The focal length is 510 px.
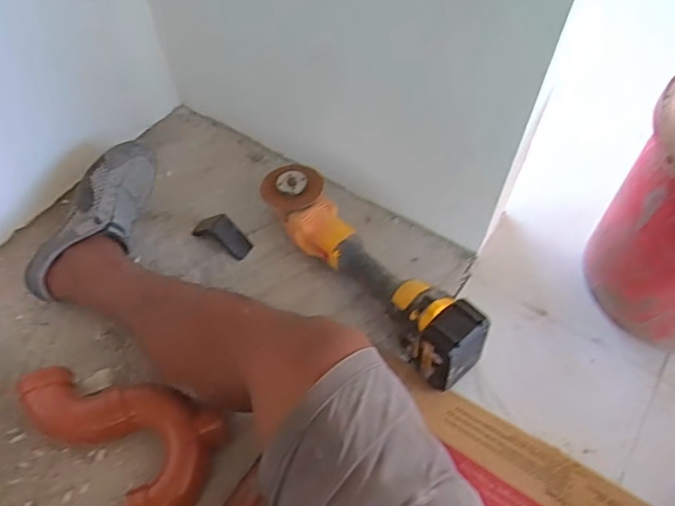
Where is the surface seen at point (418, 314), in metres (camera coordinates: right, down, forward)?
(0.099, 0.074, 0.628)

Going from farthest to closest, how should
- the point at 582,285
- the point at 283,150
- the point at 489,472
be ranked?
the point at 283,150 → the point at 582,285 → the point at 489,472

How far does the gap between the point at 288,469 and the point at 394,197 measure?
48.6 centimetres

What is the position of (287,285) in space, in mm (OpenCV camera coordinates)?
(-74, 49, 768)

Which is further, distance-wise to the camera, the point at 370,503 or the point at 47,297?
the point at 47,297

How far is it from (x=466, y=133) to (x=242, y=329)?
1.257ft

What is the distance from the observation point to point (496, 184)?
682mm

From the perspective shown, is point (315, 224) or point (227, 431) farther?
point (315, 224)

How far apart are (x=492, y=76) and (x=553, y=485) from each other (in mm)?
485

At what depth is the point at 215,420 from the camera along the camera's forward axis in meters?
0.60

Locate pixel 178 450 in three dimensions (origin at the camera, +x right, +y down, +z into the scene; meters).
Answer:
(-0.184, 0.229, 0.593)

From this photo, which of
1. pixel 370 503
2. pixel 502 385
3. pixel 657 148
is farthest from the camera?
pixel 502 385

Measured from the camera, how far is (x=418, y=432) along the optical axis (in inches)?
19.24

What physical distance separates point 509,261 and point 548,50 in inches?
13.70

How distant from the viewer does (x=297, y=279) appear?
0.77 m

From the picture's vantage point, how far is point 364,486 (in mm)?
440

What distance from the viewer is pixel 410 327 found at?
0.64 metres

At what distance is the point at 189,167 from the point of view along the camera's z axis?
88.5cm

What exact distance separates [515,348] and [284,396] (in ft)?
1.22

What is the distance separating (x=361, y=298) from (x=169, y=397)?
0.945 ft

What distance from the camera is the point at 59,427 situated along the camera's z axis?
595mm

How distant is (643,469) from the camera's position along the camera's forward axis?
642 millimetres

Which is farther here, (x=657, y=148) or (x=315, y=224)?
(x=315, y=224)
